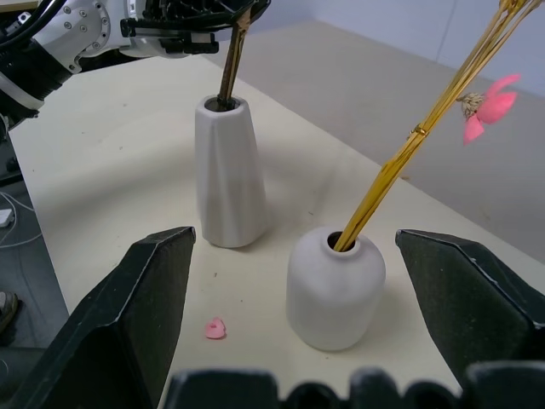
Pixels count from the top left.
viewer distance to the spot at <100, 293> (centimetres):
6.3
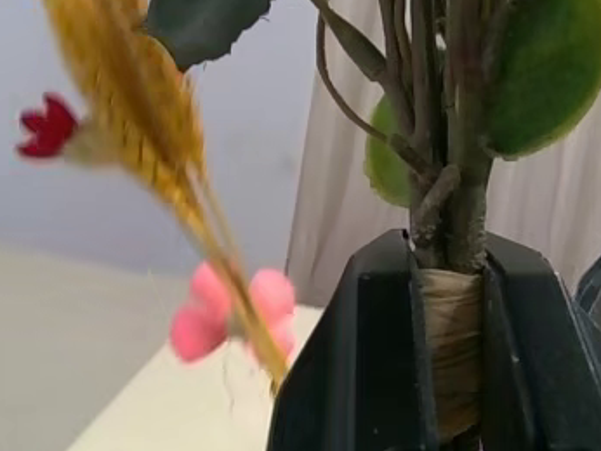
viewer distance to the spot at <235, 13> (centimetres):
10.4
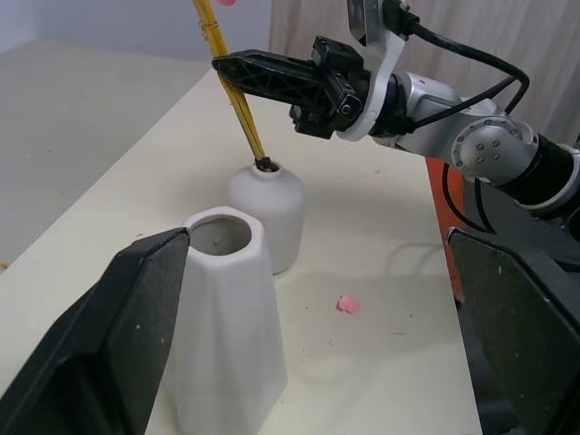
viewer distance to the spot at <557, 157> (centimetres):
29.9
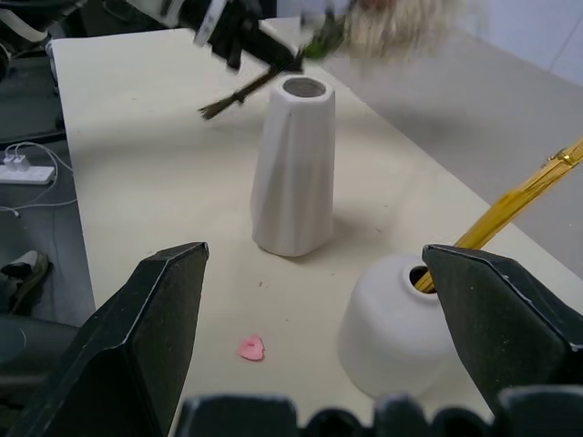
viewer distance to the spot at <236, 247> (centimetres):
32.1
